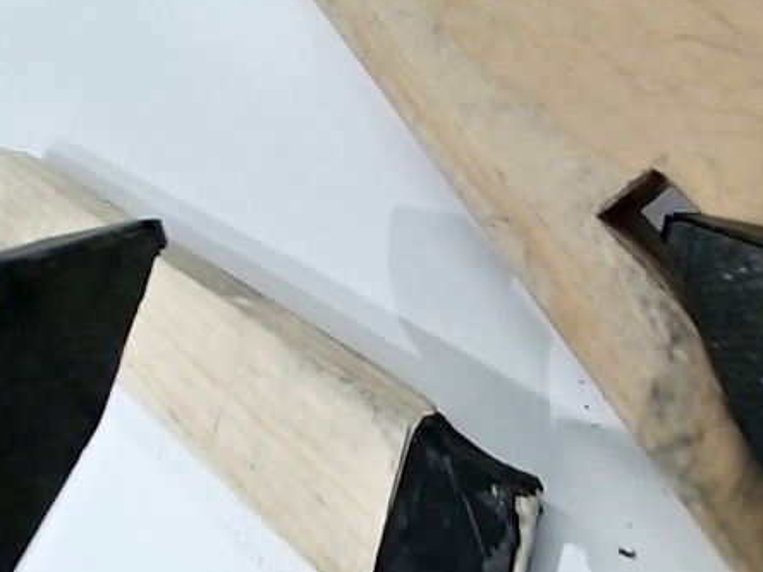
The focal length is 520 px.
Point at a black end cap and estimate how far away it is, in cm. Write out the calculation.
Location: (451, 509)
Edge pixels: (387, 508), (532, 543)
Size in pixels = sqrt((532 - 387)^2 + (543 - 508)^2) = 149 px
Real size: about 2.9 cm
Distance from the camera = focal length * real size / size in pixels = 520 * 2.9 / 149 = 10.1 cm
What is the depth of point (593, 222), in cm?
9.3
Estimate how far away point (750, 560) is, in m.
0.07
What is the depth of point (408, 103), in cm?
11.2
